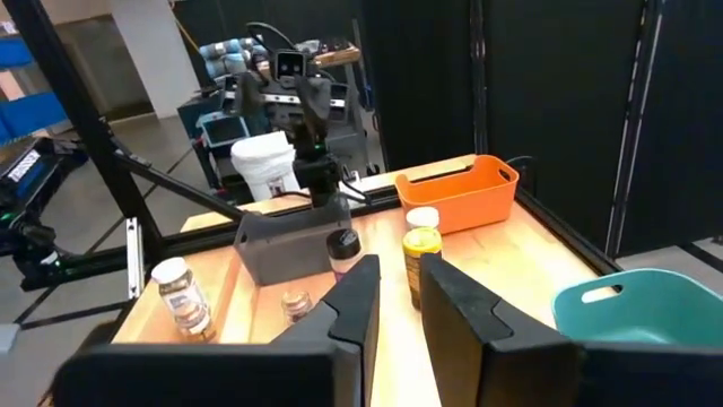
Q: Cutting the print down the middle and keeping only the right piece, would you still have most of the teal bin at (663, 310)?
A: yes
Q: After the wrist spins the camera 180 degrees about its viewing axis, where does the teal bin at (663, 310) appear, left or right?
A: left
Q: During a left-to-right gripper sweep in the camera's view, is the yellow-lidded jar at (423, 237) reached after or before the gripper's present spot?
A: after
